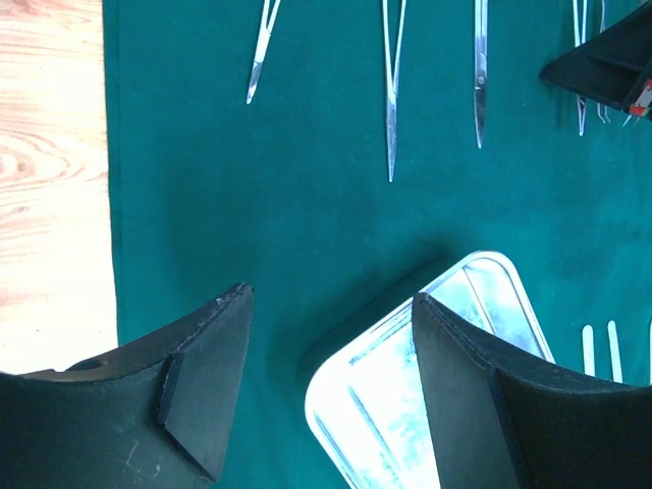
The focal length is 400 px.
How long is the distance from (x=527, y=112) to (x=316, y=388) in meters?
0.257

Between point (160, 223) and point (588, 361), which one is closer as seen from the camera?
point (160, 223)

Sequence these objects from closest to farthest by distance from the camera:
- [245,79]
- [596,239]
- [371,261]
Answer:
[245,79] → [371,261] → [596,239]

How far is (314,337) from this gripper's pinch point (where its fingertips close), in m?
0.112

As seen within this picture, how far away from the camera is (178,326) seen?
100mm

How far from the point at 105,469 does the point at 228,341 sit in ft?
0.188

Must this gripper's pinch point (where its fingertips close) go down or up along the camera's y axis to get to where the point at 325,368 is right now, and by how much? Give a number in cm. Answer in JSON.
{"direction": "down", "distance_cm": 4.5}

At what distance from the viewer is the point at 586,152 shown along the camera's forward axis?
0.329 metres

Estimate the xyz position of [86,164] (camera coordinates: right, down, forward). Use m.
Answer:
(-0.128, -0.044, 0.205)

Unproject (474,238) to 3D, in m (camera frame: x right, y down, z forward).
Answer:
(0.105, -0.007, 0.294)

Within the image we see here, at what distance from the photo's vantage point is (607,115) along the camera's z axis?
1.097ft

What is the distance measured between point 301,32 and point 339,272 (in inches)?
5.86

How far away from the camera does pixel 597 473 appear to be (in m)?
0.050

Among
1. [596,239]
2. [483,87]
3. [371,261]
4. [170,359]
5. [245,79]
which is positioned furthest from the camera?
[596,239]

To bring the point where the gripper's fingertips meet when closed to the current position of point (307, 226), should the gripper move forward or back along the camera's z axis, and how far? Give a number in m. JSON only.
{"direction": "forward", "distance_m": 0.098}

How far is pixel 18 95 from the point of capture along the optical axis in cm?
19.3

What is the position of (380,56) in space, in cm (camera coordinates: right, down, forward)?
(3.1, -12.5, 25.7)

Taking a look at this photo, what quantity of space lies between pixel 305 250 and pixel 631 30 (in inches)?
9.93

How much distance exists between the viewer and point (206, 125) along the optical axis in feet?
0.729

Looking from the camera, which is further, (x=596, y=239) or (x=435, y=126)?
(x=596, y=239)

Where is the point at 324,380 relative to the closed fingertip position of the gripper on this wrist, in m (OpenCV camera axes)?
(-0.003, 0.052, 0.062)

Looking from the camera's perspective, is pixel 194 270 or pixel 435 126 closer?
pixel 194 270

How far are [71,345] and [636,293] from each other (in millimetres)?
448

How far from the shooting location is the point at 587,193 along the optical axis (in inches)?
13.10

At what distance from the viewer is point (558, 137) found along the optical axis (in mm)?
317

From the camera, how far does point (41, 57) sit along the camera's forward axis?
195mm

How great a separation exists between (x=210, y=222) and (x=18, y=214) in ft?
0.303
